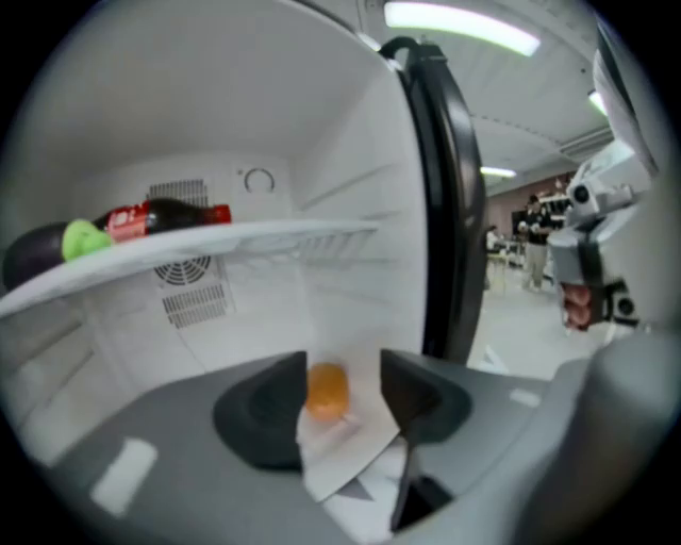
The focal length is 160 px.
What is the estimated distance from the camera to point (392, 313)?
14.6cm

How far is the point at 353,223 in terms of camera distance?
11.8 cm

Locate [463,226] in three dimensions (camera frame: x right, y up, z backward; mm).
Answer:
(94, 35, -104)

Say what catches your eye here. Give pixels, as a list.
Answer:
- shelf [266, 240]
- orange [328, 392]

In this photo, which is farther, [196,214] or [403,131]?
[196,214]

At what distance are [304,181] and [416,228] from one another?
6.79 inches

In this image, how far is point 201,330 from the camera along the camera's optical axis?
0.18m

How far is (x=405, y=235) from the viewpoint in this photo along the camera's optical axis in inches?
4.73

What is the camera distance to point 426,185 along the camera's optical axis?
111 mm

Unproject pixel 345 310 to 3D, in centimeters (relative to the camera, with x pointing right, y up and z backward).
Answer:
(0.5, -4.8, -19.9)

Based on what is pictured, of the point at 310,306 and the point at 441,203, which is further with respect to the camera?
the point at 310,306

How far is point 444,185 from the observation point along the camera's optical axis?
0.339 ft

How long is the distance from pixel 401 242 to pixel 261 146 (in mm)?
234

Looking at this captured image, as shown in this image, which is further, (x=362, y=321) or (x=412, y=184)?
(x=362, y=321)

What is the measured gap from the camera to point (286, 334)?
0.868 ft

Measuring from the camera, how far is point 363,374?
19.6 centimetres

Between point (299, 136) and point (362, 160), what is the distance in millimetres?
121

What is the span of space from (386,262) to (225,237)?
0.12m
